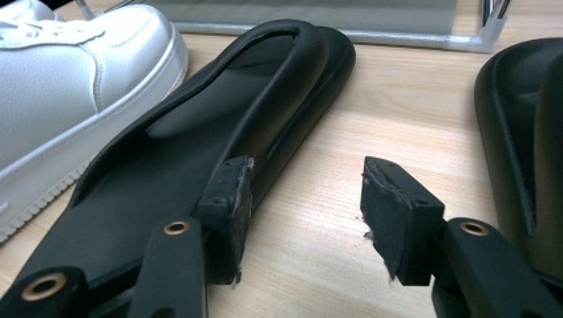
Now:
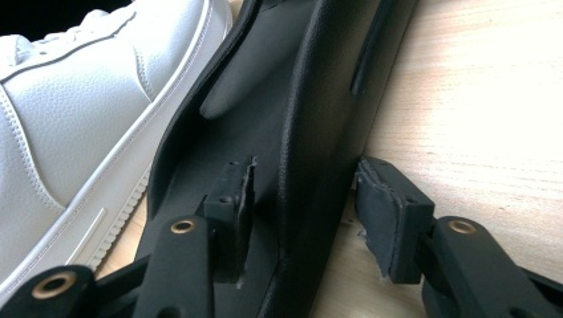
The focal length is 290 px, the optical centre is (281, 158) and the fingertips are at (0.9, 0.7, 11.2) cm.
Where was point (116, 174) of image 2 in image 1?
[35, 171]
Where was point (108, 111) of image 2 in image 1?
[52, 110]
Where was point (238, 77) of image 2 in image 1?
[186, 113]
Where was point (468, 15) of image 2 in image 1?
[357, 123]
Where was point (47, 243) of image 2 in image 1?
out of view
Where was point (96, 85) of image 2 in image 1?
[48, 83]
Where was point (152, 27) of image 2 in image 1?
[117, 48]
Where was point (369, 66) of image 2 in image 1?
[287, 136]
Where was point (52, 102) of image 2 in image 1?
out of view
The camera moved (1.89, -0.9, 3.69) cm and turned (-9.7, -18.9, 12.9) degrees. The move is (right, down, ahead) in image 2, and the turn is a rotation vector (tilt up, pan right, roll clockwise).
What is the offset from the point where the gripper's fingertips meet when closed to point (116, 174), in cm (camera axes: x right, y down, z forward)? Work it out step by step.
Match in image 1: (35, 171)
Lens distortion: small
With the camera's turn undone = (35, 171) rotated by (9.7, 18.9, -12.9) degrees = (170, 159)
Parallax in x = 170 - 116 = 54 px
Pixels from centre = 170 - 281 = -111 px
Depth = (focal length · move right - pixels from centre · move ahead) / parallax = (290 · 1.89 - (-111) · 3.69) / 54 = (548.1 - (-409.59)) / 54 = 957.69 / 54 = 17.7 cm
Right of the camera = (x - centre x) · depth / focal length = (116 - 281) · 17.7 / 290 = -10.1 cm
Down from the camera = (y - centre y) · depth / focal length = (174 - 158) · 17.7 / 290 = 1.0 cm
Offset = (right, down, depth) - fingertips = (-10.1, 1.0, 17.7) - (0.9, 0.7, 11.2) = (-11.0, 0.3, 6.5) cm
Between the fingers? no
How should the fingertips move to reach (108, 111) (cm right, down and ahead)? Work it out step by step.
Match in image 1: (52, 110)
Lens distortion: small
With the camera's turn undone = (52, 110) rotated by (9.7, 18.9, -12.9) degrees = (166, 107)
Parallax in x = 166 - 108 = 58 px
Pixels from centre = 166 - 281 = -115 px
Depth = (focal length · move right - pixels from centre · move ahead) / parallax = (290 · 1.89 - (-115) · 3.69) / 58 = (548.1 - (-424.35)) / 58 = 972.45 / 58 = 16.8 cm
Right of the camera = (x - centre x) · depth / focal length = (108 - 281) · 16.8 / 290 = -10.0 cm
Down from the camera = (y - centre y) · depth / focal length = (111 - 158) · 16.8 / 290 = -2.7 cm
Offset = (right, down, depth) - fingertips = (-10.0, -2.7, 16.8) - (0.9, 0.7, 11.2) = (-10.9, -3.4, 5.6) cm
Between the fingers? no
